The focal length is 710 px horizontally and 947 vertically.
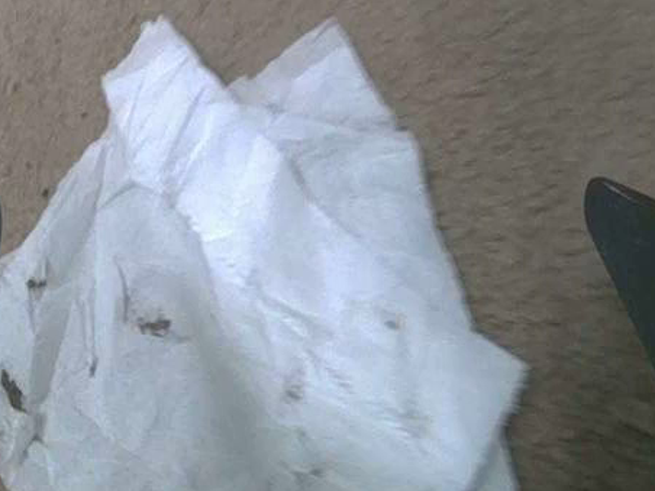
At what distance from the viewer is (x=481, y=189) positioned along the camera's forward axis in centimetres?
18.6

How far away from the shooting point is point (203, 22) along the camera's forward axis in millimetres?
207

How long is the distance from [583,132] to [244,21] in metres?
0.094

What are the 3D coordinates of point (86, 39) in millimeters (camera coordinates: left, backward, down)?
(77, -216, -49)

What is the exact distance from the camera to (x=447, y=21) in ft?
0.631

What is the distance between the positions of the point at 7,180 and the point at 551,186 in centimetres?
15.7

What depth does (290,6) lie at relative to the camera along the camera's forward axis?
0.650ft

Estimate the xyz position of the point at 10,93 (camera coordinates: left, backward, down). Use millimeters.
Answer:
(101, -214, -36)

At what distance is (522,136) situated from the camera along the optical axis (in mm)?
190

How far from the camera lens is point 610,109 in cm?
19.1

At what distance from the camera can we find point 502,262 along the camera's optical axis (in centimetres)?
18.0

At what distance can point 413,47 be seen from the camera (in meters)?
0.192

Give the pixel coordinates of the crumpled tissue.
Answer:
(249, 342)
